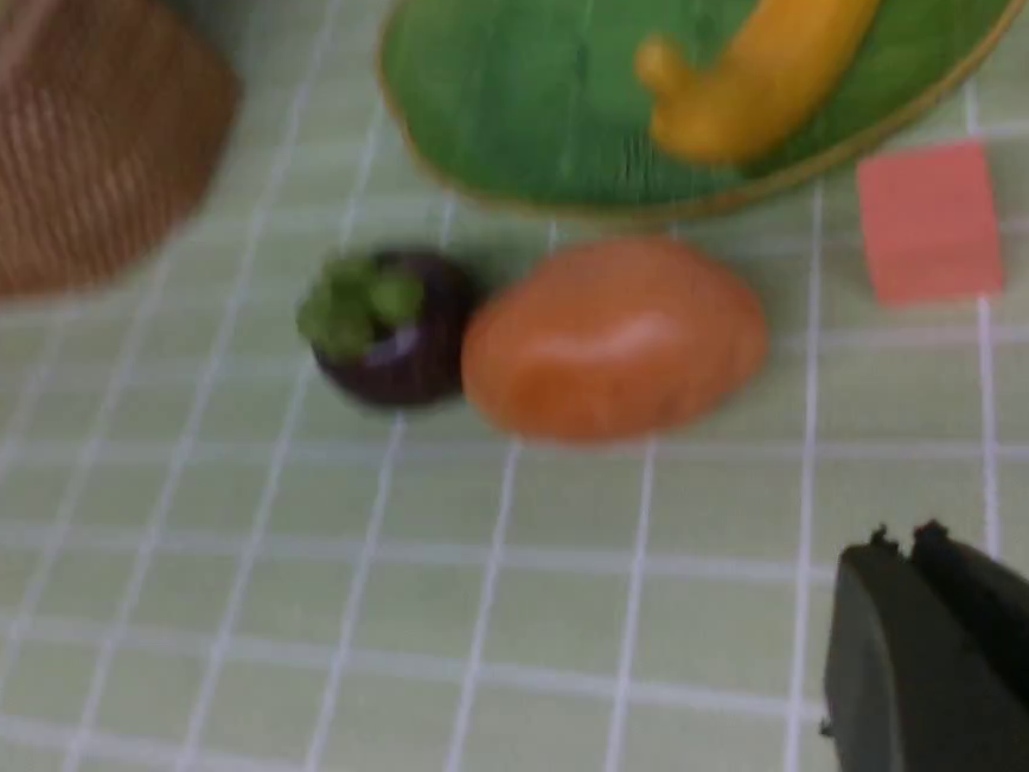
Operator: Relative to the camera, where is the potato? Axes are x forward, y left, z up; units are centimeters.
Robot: [30.6, -3.6, 0.4]
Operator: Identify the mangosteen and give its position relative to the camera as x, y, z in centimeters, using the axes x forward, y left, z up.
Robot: [34.7, 2.9, 2.2]
